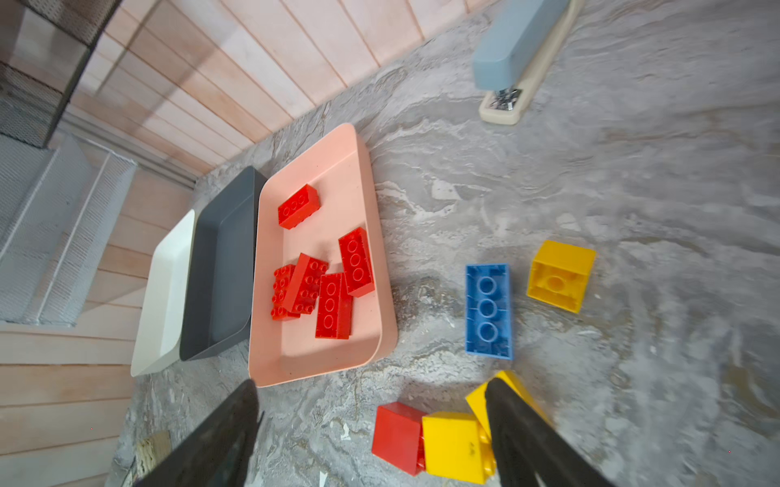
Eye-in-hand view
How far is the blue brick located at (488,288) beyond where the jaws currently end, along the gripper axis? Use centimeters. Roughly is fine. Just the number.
11
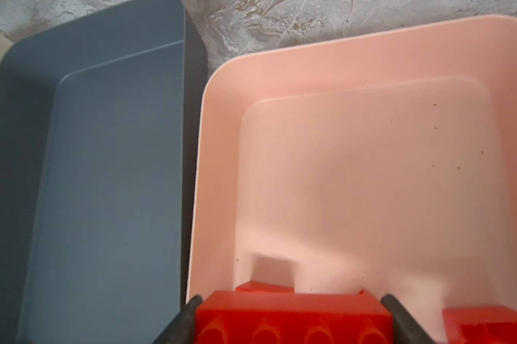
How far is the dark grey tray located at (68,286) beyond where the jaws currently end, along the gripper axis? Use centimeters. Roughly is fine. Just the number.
8
